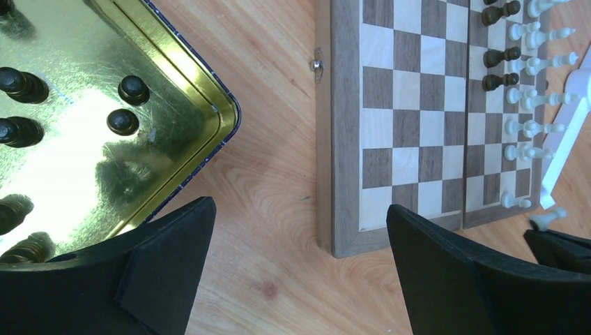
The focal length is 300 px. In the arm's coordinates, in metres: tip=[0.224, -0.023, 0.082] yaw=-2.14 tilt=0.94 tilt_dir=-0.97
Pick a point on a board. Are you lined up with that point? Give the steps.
Board: at (411, 105)
Going straight down, the gripper lands at: (250, 192)
Gap right in the image ≈ 0.127 m
Gap up in the image ≈ 0.071 m
Image right, in the arm's axes = (cos(yaw), sin(yaw)) = (cos(-2.14), sin(-2.14)) = (-0.539, -0.842)
Image up, in the arm's axes = (-sin(yaw), cos(yaw)) = (0.842, -0.539)
Move = gap right · image right + gap up · image up = 0.127 · (-0.539, -0.842) + 0.071 · (0.842, -0.539) = (-0.009, -0.145) m
Target = tip + move = (0.224, -0.023) + (-0.009, -0.145) = (0.215, -0.168) m
Distance to move = √((-0.009)² + (-0.145)²) = 0.145 m
Lined up (within 0.02 m)? 0.145 ≥ 0.02, so no
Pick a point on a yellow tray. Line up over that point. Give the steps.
Yellow tray: at (202, 105)
Going straight down, the gripper lands at: (250, 192)
Gap right in the image ≈ -0.035 m
Gap up in the image ≈ 0.058 m
Image right, in the arm's axes = (cos(yaw), sin(yaw)) = (cos(-2.14), sin(-2.14)) = (-0.539, -0.842)
Image up, in the arm's axes = (-sin(yaw), cos(yaw)) = (0.842, -0.539)
Move = gap right · image right + gap up · image up = -0.035 · (-0.539, -0.842) + 0.058 · (0.842, -0.539) = (0.068, -0.002) m
Target = tip + move = (0.224, -0.023) + (0.068, -0.002) = (0.292, -0.025) m
Distance to move = √(0.068² + (-0.002)²) = 0.068 m
Lined up already (within 0.02 m)? 0.068 ≥ 0.02, so no
